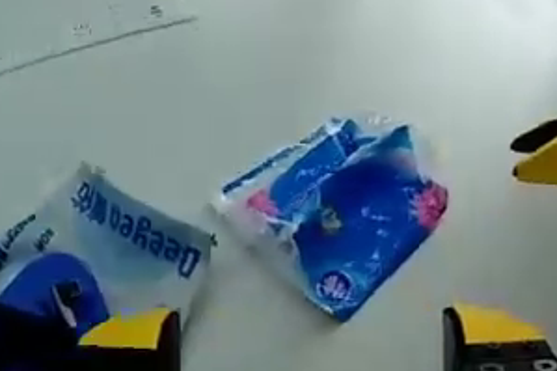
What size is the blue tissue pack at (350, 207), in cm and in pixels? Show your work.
True size: about 11.3 cm
Opposite edges: (287, 145), (405, 260)
Size in pixels = sqrt((405 - 287)^2 + (260 - 145)^2) = 165 px
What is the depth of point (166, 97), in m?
0.296
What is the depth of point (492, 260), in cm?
24.7
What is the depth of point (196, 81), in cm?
31.9
